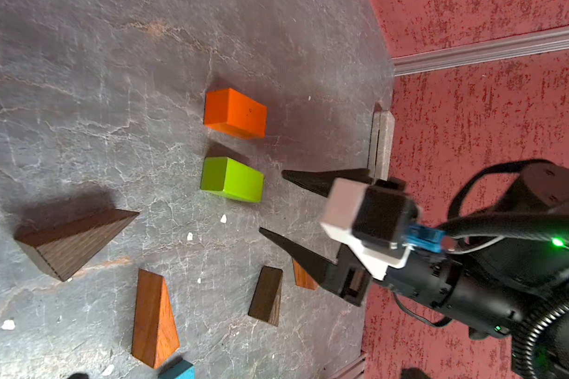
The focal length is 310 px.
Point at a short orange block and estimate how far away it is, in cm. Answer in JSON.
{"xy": [235, 114], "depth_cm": 28.2}
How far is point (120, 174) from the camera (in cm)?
22.9
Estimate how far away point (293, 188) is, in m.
0.441
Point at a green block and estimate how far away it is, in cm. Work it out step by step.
Location: (231, 180)
Opposite edges: (228, 197), (237, 162)
Apparent span = √((237 − 228)² + (197 − 162)²) = 36 px
Actual span ≈ 3.2 cm
Depth = focal length × actual span ÷ apparent span = 310 × 3.2 ÷ 36 = 27.6 cm
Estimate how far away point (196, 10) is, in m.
0.274
